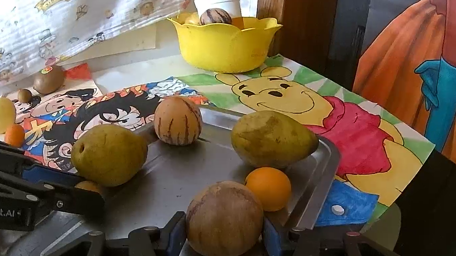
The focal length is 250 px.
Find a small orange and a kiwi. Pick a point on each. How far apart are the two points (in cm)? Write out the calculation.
Small orange: pixel (269, 189), depth ≈ 16.5 cm
Kiwi: pixel (49, 80), depth ≈ 34.6 cm
Gap in the image plane ≈ 37.3 cm
Depth gap = 34.6 - 16.5 = 18.1 cm
Straight-line distance = √(gap in the image plane² + depth gap²) = √(37.3² + 18.1²) = 41.5 cm
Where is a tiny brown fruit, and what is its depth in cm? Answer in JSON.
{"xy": [24, 95], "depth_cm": 33.1}
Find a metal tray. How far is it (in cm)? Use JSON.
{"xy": [168, 182], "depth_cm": 21.4}
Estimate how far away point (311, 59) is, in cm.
60.7
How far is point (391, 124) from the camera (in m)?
0.325
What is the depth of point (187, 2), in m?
0.454
